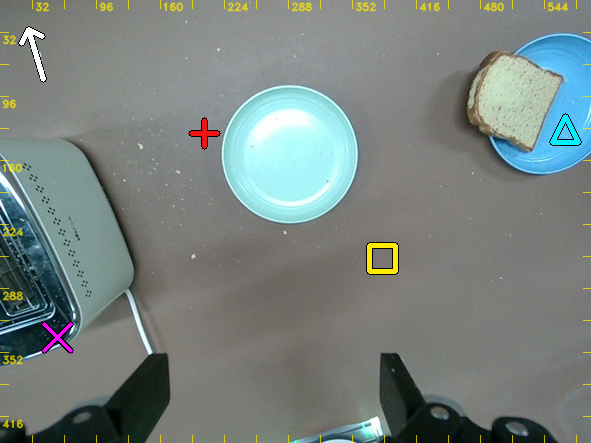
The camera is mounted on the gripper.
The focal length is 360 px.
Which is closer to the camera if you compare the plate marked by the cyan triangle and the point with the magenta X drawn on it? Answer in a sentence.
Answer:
That's the point with the magenta X drawn on it.
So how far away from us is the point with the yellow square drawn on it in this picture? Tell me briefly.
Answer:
Looks like 23.2 inches.
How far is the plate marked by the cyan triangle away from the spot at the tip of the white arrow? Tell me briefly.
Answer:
About 31.3 inches apart.
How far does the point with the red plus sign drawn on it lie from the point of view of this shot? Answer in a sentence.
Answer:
It's 20.9 inches away.
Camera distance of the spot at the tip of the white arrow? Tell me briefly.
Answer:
Maybe 19.2 inches.
